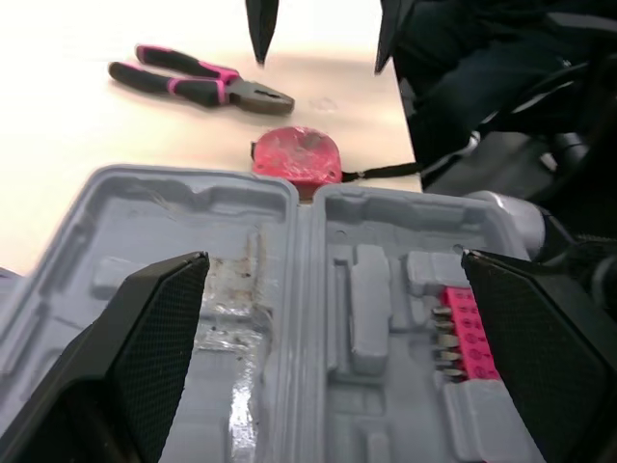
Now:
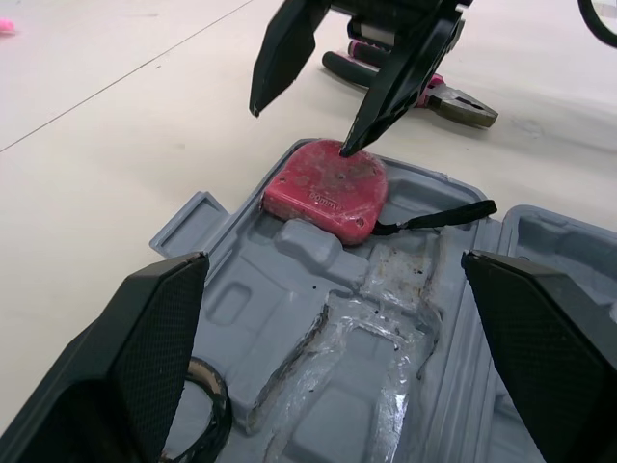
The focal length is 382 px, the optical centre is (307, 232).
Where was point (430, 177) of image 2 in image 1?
[239, 179]
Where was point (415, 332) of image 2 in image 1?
[253, 335]
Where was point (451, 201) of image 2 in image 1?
[264, 196]
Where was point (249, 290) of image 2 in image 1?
hidden
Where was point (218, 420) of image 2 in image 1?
out of view
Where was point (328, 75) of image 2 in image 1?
[120, 88]
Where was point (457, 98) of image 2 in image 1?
[255, 91]
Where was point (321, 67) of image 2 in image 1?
[110, 80]
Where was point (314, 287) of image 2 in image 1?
hidden
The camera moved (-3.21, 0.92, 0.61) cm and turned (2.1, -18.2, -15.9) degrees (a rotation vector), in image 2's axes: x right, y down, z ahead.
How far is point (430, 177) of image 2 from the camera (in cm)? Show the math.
Match in image 1: (239, 179)
Lens distortion: small
Without the rotation = (239, 179) rotated by (-2.1, 18.2, 15.9) degrees = (375, 193)
Parallax in x = 375 − 430 = -55 px
Pixels from centre = 375 − 307 = 68 px
Depth = (focal length × move right − pixels from centre × move ahead) ÷ parallax = (382 × (-3.21) − 68 × 0.61) ÷ (-55) = (-1226.22 − 41.48) ÷ (-55) = -1267.7 ÷ (-55) = 23.0 cm
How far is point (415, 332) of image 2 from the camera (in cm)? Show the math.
Match in image 1: (253, 335)
Lens distortion: small
Without the rotation = (253, 335) rotated by (-2.1, 18.2, 15.9) degrees = (345, 347)
Parallax in x = 345 − 415 = -70 px
Pixels from centre = 345 − 307 = 38 px
Depth = (focal length × move right − pixels from centre × move ahead) ÷ parallax = (382 × (-3.21) − 38 × 0.61) ÷ (-70) = (-1226.22 − 23.18) ÷ (-70) = -1249.4 ÷ (-70) = 17.8 cm
